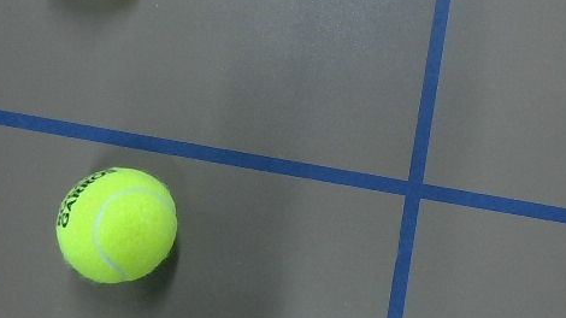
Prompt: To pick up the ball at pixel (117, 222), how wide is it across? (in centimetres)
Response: 6.6 cm.

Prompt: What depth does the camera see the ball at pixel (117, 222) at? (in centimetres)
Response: 30.9 cm.

